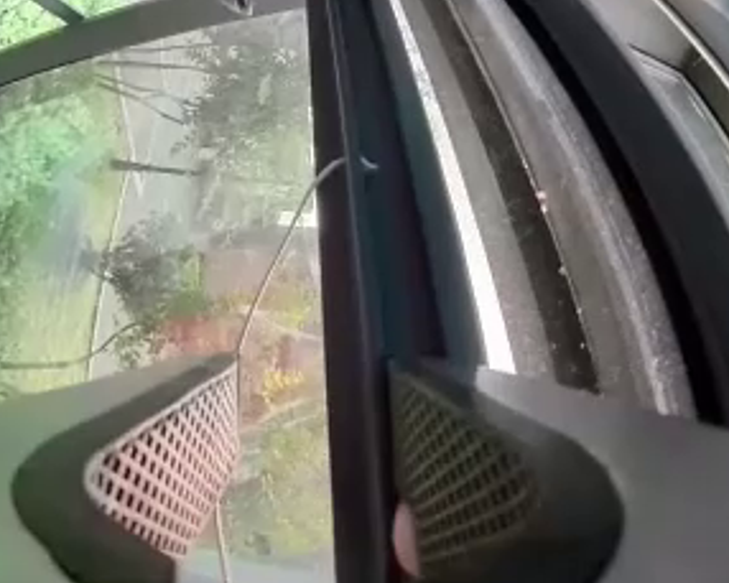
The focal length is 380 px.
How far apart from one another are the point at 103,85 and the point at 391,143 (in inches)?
17.54

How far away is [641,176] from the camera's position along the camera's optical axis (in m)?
0.17

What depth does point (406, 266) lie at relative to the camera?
132 millimetres

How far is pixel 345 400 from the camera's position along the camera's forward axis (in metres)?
0.12

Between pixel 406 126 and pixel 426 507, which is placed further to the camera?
pixel 406 126

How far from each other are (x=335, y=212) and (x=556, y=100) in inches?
6.11

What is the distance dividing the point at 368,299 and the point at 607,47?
0.21 metres

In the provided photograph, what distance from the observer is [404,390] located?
0.11m

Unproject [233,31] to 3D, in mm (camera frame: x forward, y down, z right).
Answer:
(366, -298, -151)

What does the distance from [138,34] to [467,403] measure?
0.51 m

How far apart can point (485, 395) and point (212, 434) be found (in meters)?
0.07

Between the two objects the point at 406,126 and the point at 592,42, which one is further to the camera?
the point at 592,42

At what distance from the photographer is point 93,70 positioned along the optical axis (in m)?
0.36

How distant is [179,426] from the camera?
80 millimetres

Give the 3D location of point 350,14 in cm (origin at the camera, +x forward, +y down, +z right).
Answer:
(15.6, -13.3, -0.3)

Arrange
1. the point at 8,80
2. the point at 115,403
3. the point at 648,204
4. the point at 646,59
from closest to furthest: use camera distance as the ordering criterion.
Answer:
the point at 115,403 → the point at 648,204 → the point at 8,80 → the point at 646,59

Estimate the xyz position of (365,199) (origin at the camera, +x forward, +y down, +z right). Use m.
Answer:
(0.133, -0.031, 0.001)

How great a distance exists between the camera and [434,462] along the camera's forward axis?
0.323 ft

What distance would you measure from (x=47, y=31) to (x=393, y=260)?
21.76 inches

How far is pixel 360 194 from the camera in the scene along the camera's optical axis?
0.431ft

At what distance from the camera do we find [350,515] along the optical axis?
11.3cm

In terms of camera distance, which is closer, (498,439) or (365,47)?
(498,439)

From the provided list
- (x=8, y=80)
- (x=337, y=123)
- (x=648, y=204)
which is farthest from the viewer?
(x=8, y=80)
